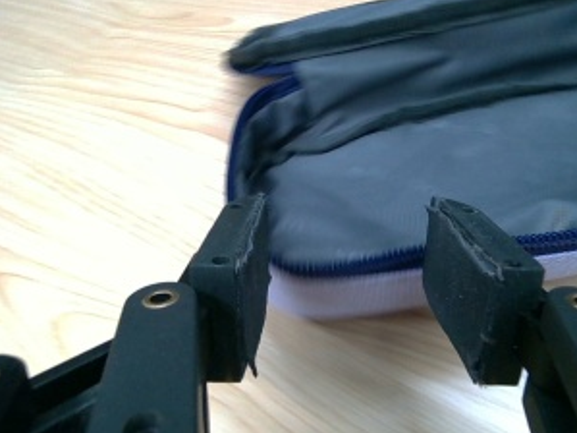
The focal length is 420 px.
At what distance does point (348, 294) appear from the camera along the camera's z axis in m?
0.13

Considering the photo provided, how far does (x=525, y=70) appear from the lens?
0.637 ft

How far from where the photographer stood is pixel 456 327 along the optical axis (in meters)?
0.08

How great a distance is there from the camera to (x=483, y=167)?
172 mm

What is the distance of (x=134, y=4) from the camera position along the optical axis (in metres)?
0.34

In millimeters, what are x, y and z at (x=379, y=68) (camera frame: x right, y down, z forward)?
(44, -71, 199)

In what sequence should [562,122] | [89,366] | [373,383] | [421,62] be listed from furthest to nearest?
[421,62] > [562,122] > [373,383] > [89,366]

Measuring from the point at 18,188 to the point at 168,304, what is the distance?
20.2 centimetres

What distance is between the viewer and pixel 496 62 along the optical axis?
19.4cm

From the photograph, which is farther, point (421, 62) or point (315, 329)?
point (421, 62)

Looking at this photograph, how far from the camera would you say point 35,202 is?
0.22 m

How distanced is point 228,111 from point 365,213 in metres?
0.11

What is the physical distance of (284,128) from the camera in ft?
0.67

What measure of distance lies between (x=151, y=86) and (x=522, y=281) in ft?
0.82

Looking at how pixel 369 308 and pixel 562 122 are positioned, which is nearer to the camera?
pixel 369 308

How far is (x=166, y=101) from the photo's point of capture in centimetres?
25.2

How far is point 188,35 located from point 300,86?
133 mm

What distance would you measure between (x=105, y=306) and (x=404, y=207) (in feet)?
0.41

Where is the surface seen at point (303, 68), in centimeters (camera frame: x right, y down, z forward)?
(0.8, -7.2, 20.5)

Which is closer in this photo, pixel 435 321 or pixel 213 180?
pixel 435 321

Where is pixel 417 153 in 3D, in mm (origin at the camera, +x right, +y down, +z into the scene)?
(58, -28, 184)

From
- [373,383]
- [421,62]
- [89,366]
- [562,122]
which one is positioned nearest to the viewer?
[89,366]

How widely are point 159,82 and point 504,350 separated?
9.89 inches
